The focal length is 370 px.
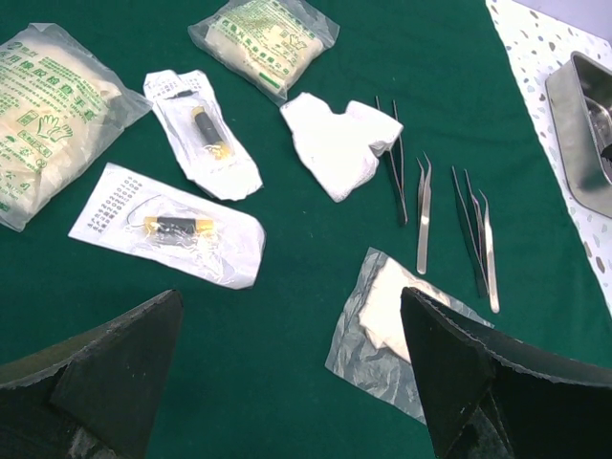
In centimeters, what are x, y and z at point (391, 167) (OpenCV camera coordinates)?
(7.2, -5.9, 34.0)

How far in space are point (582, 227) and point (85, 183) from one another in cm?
51.8

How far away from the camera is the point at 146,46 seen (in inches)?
11.34

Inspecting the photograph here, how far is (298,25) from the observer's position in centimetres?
33.9

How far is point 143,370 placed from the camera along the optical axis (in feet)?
0.366

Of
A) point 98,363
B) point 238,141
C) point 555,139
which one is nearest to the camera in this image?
point 98,363

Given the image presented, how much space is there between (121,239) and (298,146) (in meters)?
0.149

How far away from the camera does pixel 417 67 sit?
1.379 feet

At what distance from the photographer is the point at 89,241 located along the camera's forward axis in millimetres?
220

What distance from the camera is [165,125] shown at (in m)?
0.268

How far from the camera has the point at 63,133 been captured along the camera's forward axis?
0.716 ft

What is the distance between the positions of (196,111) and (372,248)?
0.566 feet

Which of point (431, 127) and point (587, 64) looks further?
point (587, 64)

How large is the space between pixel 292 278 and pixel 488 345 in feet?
0.612

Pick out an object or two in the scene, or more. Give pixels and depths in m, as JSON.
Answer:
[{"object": "thin steel tweezers", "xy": [423, 215], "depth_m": 0.337}]

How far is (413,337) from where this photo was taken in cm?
13.1

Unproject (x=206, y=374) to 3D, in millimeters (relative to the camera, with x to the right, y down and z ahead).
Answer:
(-63, 84, 220)

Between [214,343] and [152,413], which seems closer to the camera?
[152,413]
